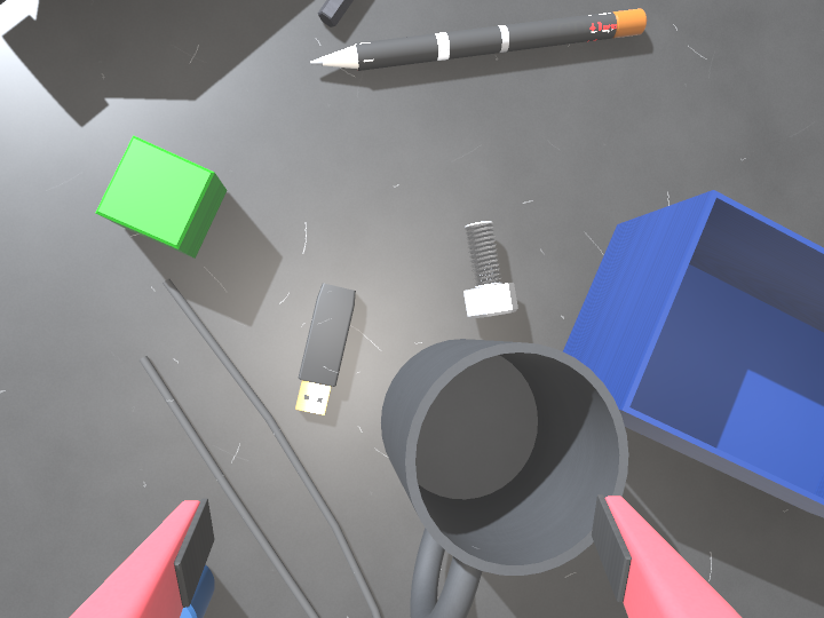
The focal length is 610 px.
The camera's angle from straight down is 8°.
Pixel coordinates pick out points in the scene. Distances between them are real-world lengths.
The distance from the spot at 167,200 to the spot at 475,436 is 14.9 centimetres.
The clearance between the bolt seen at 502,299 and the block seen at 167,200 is 9.6 centimetres.
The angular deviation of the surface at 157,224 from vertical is 90°.
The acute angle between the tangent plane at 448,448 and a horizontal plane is 0°.
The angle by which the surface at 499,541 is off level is 90°.
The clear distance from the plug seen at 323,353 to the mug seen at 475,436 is 2.1 centimetres.
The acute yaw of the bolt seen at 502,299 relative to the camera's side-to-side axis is 81°.
